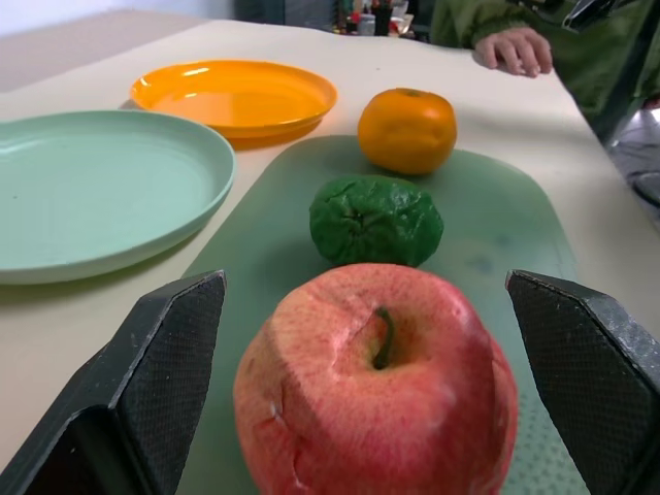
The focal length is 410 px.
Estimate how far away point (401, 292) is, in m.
0.117
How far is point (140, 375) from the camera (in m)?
0.061
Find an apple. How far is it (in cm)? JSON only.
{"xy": [374, 386], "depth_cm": 9.5}
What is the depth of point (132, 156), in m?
0.304
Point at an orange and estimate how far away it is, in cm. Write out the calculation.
Pixel: (406, 128)
Edge pixels: (359, 121), (455, 141)
Apparent span = sqrt((455 - 359)^2 + (141 - 121)^2) = 98 px
True span: about 7.1 cm
Distance = focal length * true span / apparent span = 410 * 7.1 / 98 = 29.7 cm
